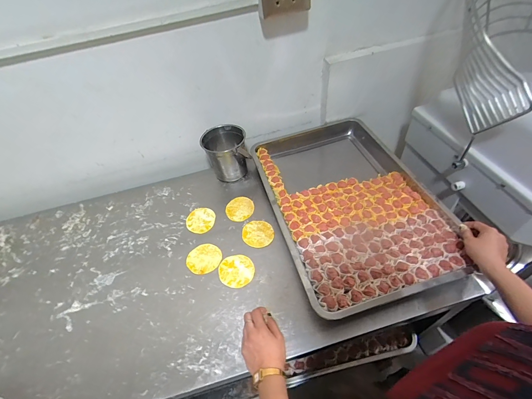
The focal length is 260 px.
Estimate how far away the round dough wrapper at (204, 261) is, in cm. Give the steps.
Endpoints: (185, 259), (222, 259)
Physical size ≈ 9.2 cm
Apparent size = 222 − 185 = 37 px
Distance from the camera = focal length × physical size / apparent size = 260 × 9.2 / 37 = 64.6 cm
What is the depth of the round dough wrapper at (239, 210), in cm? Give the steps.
Endpoints: (225, 209), (254, 209)
Physical size ≈ 8.5 cm
Apparent size = 254 − 225 = 29 px
Distance from the camera = focal length × physical size / apparent size = 260 × 8.5 / 29 = 76.2 cm
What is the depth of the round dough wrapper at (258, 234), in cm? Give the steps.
Endpoints: (242, 234), (274, 234)
Physical size ≈ 8.7 cm
Apparent size = 274 − 242 = 32 px
Distance from the camera = focal length × physical size / apparent size = 260 × 8.7 / 32 = 70.7 cm
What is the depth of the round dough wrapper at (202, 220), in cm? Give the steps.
Endpoints: (185, 220), (215, 220)
Physical size ≈ 8.5 cm
Apparent size = 215 − 185 = 30 px
Distance from the camera = focal length × physical size / apparent size = 260 × 8.5 / 30 = 73.7 cm
